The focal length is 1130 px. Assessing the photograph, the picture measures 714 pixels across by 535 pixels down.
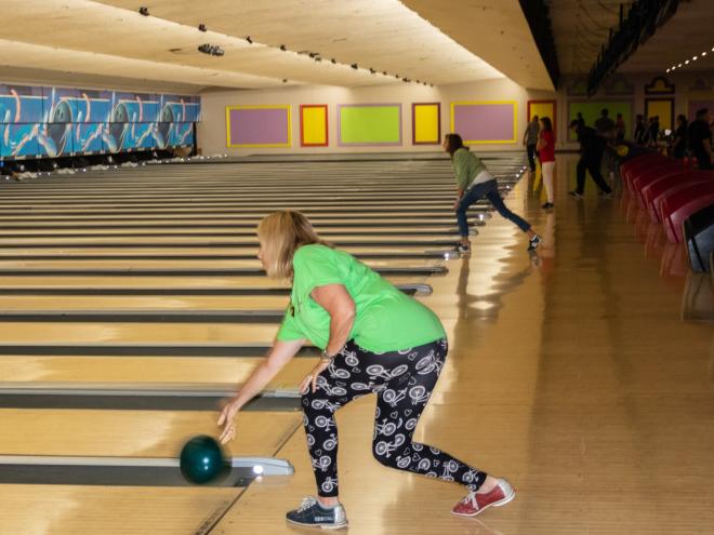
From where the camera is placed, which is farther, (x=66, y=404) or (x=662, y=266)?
(x=662, y=266)

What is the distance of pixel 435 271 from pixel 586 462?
5547 mm

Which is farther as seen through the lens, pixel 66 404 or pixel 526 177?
pixel 526 177

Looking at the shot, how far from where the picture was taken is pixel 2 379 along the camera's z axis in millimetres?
6092

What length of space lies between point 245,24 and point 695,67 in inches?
839

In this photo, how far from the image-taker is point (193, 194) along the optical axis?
20839 millimetres

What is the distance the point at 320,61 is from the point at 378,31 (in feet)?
27.2

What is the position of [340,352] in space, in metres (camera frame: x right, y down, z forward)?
(-0.05, 0.27, 3.61)

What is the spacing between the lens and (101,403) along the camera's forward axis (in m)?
5.60

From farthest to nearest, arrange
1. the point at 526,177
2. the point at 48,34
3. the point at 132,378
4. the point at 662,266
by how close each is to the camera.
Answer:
the point at 526,177, the point at 48,34, the point at 662,266, the point at 132,378

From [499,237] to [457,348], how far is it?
6.40 meters

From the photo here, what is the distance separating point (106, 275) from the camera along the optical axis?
400 inches

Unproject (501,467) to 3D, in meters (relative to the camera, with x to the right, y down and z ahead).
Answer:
(0.56, 0.78, 4.40)

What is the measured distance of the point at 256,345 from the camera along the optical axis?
686 cm

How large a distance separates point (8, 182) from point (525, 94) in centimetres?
2351

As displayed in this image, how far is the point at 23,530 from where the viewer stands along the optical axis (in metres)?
3.88

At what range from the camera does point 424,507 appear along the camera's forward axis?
400cm

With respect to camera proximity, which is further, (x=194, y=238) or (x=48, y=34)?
(x=48, y=34)

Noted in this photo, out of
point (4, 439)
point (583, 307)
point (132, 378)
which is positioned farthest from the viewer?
point (583, 307)

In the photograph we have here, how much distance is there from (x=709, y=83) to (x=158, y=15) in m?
29.7

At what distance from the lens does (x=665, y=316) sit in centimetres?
752

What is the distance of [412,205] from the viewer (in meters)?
17.4

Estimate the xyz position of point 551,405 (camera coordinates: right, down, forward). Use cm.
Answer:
(91, 65, 529)
